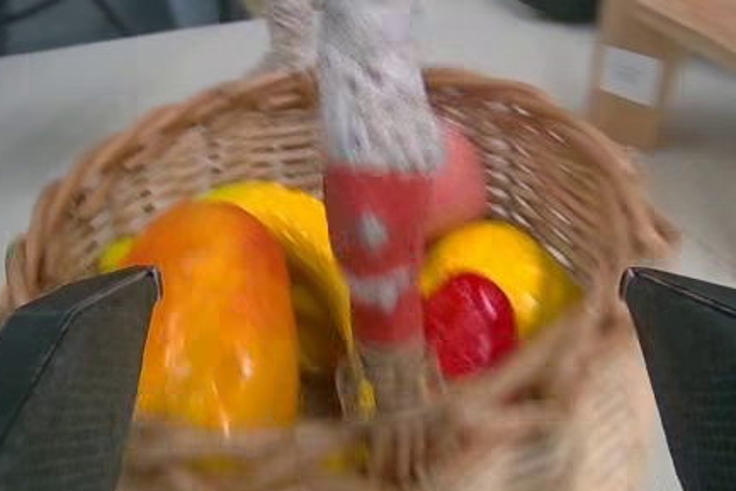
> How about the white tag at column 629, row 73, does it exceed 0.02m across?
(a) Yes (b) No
a
